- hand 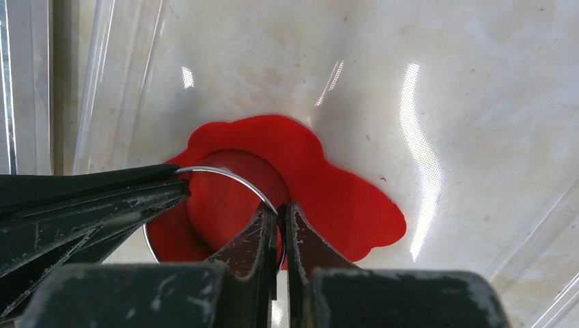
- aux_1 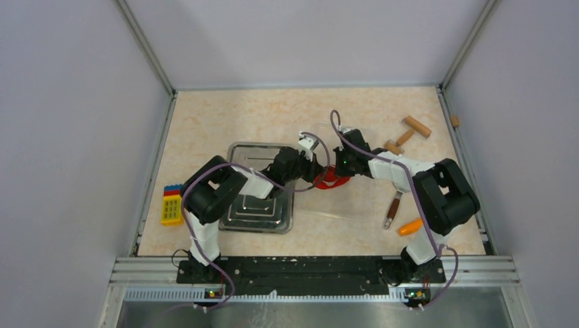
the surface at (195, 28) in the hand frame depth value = 145 millimeters
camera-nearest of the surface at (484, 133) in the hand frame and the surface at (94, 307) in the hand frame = the surface at (94, 307) in the hand frame
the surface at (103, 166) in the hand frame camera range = 181 millimeters
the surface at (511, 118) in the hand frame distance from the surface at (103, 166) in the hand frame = 219 millimeters
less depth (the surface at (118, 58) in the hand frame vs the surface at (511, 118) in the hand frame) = the surface at (511, 118) in the hand frame
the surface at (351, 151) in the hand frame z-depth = 145 millimeters
